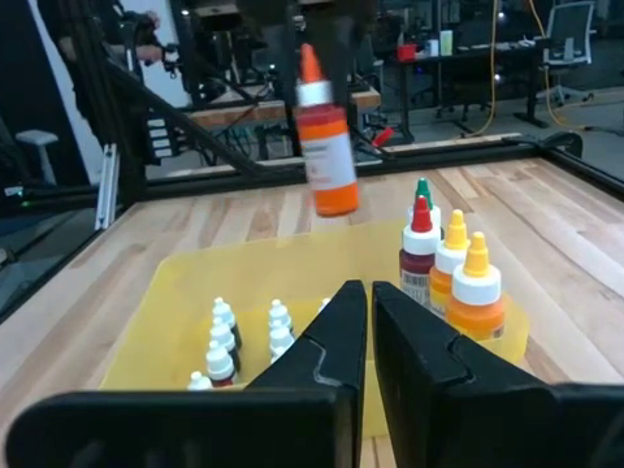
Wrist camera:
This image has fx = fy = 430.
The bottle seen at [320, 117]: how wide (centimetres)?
It measures about 3.3cm.
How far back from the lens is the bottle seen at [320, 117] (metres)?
I'd say 0.287m.
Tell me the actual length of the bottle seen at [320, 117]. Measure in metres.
Maybe 0.120m.
